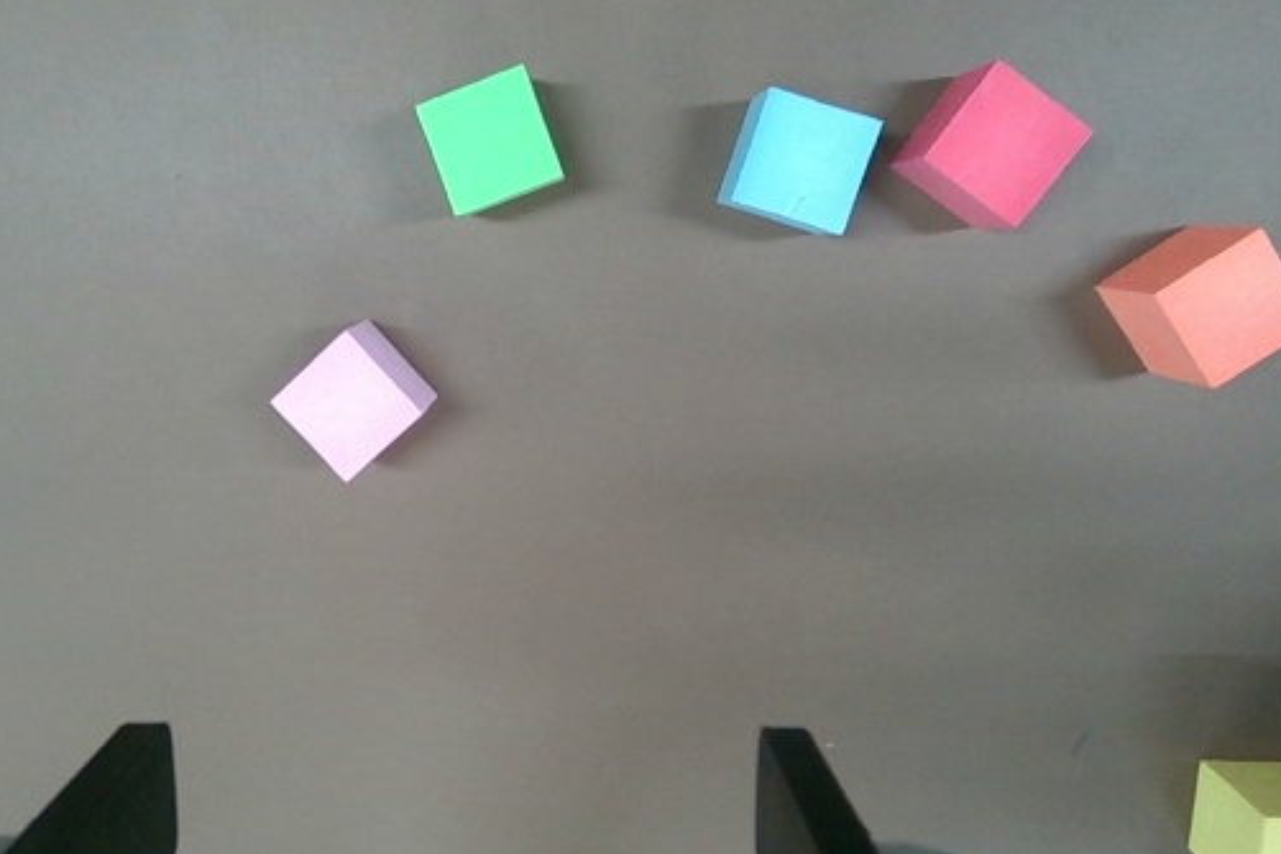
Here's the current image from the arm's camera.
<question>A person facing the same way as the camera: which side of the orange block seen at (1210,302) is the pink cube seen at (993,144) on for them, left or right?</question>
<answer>Left</answer>
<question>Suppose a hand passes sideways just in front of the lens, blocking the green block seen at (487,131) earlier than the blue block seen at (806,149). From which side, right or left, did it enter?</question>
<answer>Left</answer>
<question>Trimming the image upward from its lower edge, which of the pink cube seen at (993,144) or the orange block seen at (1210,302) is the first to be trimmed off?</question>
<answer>The orange block</answer>
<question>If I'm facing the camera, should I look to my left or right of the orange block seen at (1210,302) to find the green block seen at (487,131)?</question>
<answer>Right</answer>
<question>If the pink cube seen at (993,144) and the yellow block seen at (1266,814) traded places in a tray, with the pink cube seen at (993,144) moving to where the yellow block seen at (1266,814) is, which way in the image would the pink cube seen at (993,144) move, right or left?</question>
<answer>Right</answer>
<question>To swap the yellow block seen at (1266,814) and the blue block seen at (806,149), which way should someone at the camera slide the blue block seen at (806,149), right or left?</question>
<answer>Right</answer>
